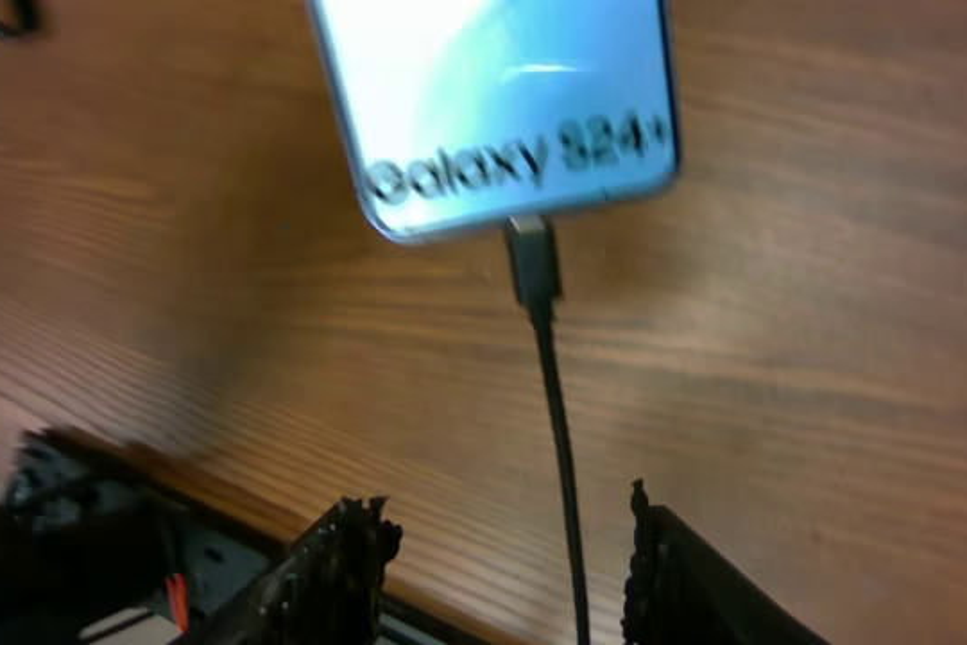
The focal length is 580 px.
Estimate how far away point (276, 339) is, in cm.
39.2
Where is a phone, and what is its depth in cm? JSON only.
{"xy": [505, 95], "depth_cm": 12.7}
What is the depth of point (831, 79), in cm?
29.6
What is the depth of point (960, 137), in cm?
27.8
